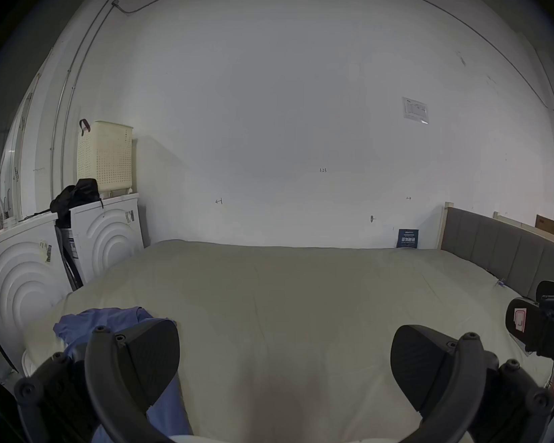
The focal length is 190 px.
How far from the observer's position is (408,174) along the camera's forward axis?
103.8 cm

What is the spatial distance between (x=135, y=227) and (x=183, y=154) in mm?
587

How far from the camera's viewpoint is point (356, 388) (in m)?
0.253

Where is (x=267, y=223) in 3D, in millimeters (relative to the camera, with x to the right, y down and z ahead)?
(-59, 10, 1172)

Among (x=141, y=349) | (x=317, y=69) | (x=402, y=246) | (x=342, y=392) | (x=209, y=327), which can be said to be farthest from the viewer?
(x=402, y=246)

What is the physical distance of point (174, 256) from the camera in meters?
0.913

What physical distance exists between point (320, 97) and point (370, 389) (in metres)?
1.328

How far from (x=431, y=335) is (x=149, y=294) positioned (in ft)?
2.497

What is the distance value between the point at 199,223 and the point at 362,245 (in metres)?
1.088

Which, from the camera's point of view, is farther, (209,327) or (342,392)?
(209,327)

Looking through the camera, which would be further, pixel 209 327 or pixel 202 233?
pixel 202 233

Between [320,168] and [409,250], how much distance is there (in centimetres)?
77.7

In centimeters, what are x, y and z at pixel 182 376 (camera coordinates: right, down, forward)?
(-20.5, 31.9, 27.8)

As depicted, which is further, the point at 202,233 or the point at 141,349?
the point at 202,233

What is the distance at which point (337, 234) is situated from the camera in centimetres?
115.5

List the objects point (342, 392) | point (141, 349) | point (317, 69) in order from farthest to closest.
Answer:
point (317, 69)
point (342, 392)
point (141, 349)

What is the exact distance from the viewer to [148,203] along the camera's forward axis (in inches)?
47.71

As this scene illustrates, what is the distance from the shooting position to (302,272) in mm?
780

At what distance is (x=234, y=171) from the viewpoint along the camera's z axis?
112.6 cm

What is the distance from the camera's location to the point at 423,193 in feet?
3.444

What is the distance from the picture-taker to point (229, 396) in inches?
9.85

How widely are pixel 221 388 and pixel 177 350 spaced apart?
1.072 feet

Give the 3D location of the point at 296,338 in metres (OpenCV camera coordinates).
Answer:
(0.047, 0.290, 0.414)
